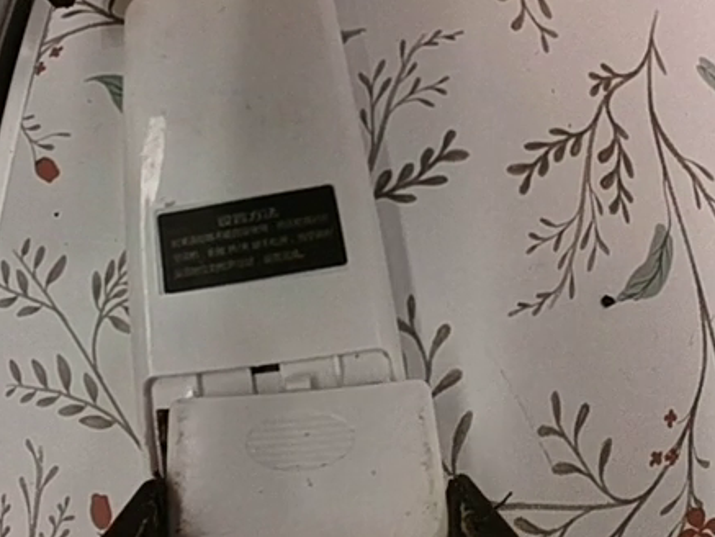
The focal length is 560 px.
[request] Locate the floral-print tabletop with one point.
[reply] (625, 76)
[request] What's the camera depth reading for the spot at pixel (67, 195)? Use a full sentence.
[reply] The range from the camera to the spot at pixel (67, 195) is 12.8 centimetres.
